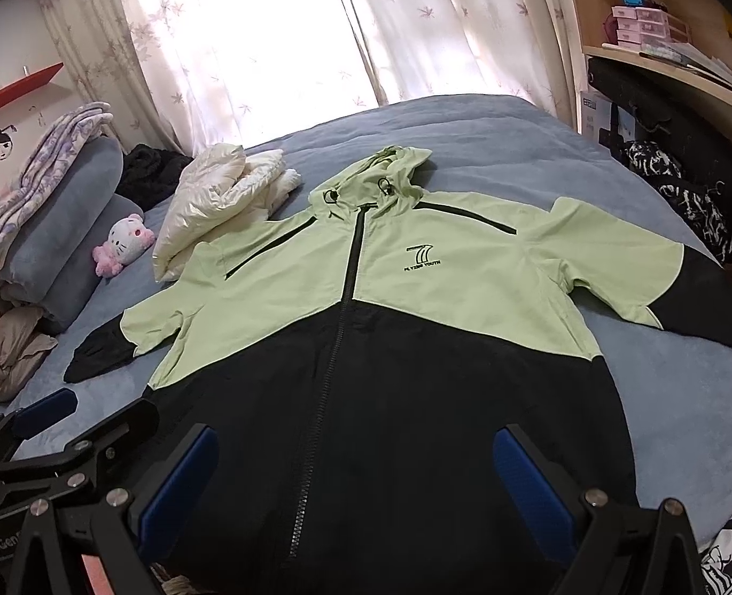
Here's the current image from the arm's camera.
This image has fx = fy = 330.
Which of these two is further from the camera: the spot at (564, 259), the spot at (410, 90)?
(a) the spot at (410, 90)
(b) the spot at (564, 259)
a
Is the spot at (150, 193) in front of the spot at (529, 354), as seen from the camera?
(a) No
(b) Yes
a
how far past the spot at (506, 348) is the spot at (173, 108), depth-wise
(a) 18 in
(b) 9 in
(c) 36 in
c
Guess how far the spot at (462, 339) is from the lens.
(a) 27 in
(b) 13 in
b
I'm wondering how far the spot at (150, 193) is from the spot at (410, 90).
(a) 25 in
(b) 91 in
(c) 13 in
(d) 47 in
d
What's the as-the-crow-flies distance from the spot at (506, 348) to the spot at (564, 259)?
(a) 3 in
(b) 12 in
(c) 6 in
c
Give the 3D distance separating the spot at (173, 108) and the spot at (462, 339).
(a) 66 in
(b) 96 in
(c) 45 in
a
